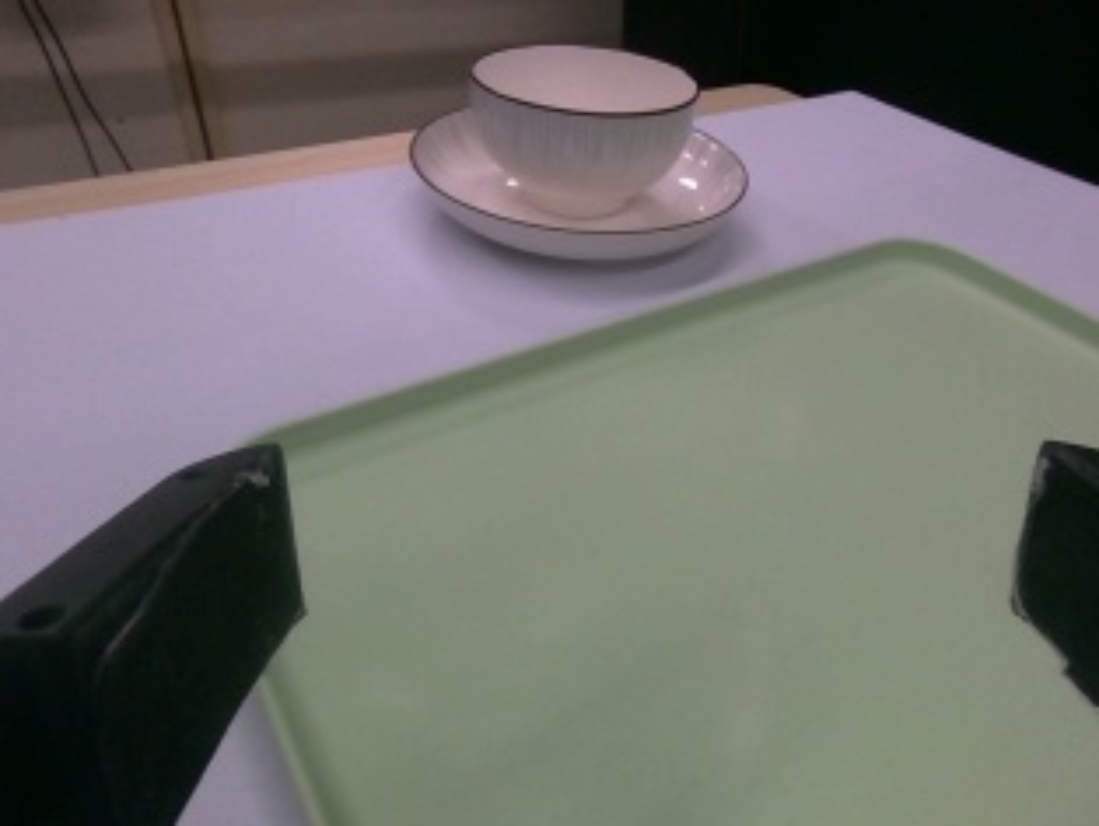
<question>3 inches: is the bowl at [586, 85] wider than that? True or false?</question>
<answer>True.</answer>
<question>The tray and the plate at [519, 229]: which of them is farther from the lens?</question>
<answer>The plate.</answer>
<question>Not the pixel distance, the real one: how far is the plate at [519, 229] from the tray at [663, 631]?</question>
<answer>8.0 inches.</answer>
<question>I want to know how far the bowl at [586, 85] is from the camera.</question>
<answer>16.5 inches.</answer>
